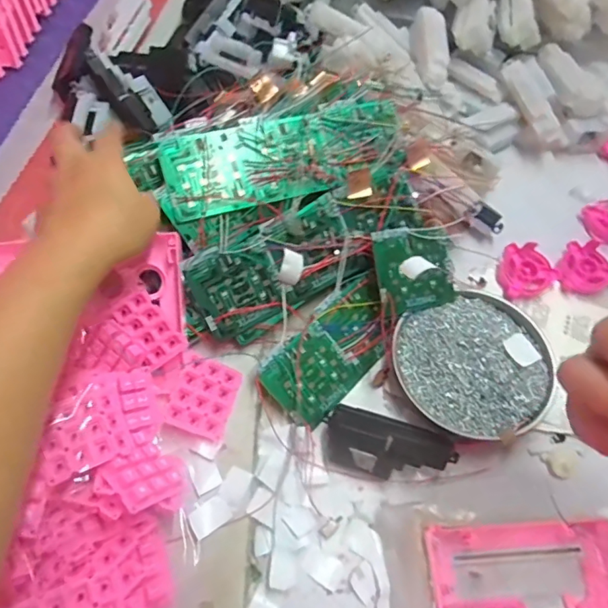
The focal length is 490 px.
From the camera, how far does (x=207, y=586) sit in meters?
0.342

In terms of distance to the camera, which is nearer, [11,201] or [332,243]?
[332,243]

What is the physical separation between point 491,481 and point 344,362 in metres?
0.156

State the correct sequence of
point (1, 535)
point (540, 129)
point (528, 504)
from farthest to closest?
point (540, 129), point (528, 504), point (1, 535)

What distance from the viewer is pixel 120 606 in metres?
0.308

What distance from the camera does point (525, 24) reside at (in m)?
0.552

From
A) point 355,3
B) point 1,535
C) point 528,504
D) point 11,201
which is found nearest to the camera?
point 1,535

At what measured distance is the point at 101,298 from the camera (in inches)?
15.86

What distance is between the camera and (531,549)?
344 mm

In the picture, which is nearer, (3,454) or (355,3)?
(3,454)

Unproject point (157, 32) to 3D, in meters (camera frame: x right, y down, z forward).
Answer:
(-0.167, -0.308, 0.557)

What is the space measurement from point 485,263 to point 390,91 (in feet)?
0.642

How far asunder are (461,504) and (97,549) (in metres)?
0.277

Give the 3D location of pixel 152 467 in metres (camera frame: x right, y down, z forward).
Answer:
(-0.108, 0.116, 0.349)

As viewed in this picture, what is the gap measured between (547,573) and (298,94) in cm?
42.9

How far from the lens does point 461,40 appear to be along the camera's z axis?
0.556m

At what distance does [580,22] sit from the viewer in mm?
543

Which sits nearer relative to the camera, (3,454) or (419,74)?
(3,454)

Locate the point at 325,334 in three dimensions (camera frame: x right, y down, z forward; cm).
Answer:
(1.8, 2.7, 42.6)

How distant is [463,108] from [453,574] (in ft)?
1.584

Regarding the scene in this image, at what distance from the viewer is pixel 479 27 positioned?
21.66 inches

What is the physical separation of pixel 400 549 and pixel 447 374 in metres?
0.148

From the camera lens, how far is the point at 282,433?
404mm
